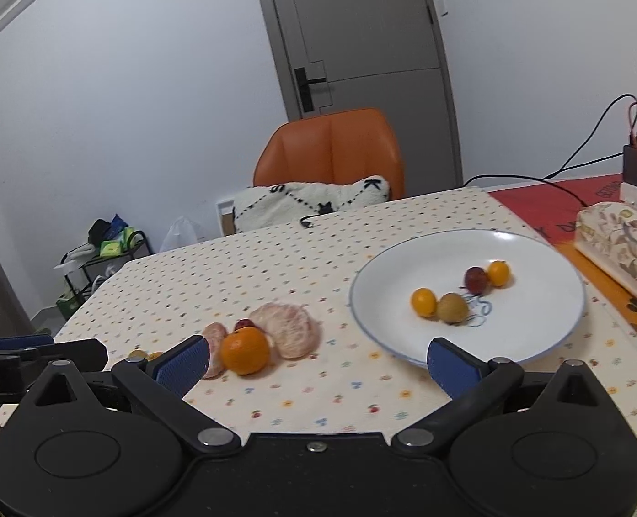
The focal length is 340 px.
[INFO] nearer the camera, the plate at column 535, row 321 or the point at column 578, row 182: The plate at column 535, row 321.
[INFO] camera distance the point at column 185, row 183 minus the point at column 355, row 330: 146.0 centimetres.
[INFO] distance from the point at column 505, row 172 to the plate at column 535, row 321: 127.2 centimetres.
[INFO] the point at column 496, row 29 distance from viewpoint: 93.6 centimetres.
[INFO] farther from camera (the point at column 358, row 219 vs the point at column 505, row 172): The point at column 505, row 172.
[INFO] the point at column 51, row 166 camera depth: 165.9 centimetres.
